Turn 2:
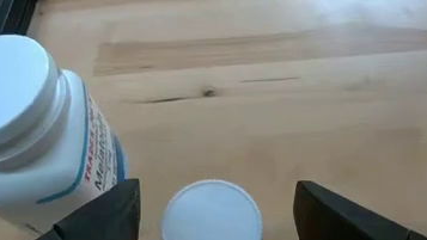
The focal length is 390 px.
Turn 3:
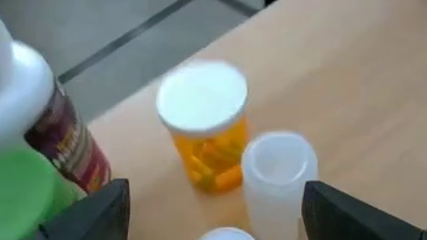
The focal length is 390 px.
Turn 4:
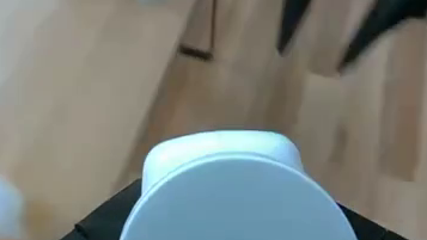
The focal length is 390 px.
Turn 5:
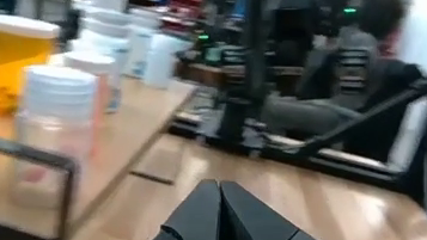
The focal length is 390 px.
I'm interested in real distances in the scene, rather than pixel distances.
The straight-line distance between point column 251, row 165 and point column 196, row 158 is 10.7 cm.
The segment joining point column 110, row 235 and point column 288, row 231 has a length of 37.7 cm.
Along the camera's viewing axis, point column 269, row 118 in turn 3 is 25.9 cm out.
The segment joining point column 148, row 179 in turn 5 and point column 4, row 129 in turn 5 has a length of 32.7 cm.
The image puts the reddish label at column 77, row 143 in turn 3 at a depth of 18.6 cm.
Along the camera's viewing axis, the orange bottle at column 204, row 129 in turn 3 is 17.3 cm out.
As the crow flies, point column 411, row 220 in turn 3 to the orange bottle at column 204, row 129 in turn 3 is 12.1 cm.
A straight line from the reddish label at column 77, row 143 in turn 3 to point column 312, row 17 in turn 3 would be 21.5 cm long.
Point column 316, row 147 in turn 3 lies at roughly 23.9 cm from the camera.
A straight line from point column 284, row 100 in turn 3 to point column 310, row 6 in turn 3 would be 10.3 cm long.
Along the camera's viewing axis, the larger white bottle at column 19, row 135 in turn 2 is 10.2 cm out.
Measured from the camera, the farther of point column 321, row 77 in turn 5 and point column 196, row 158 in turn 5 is point column 196, row 158 in turn 5.
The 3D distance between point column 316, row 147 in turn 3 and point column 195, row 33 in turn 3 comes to 160.5 cm.
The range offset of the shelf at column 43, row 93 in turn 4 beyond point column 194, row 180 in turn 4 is 22.5 cm.
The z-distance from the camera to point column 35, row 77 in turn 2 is 10.5 cm.
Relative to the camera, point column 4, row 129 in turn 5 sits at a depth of 25.2 cm.
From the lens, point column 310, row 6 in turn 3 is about 32.4 cm away.
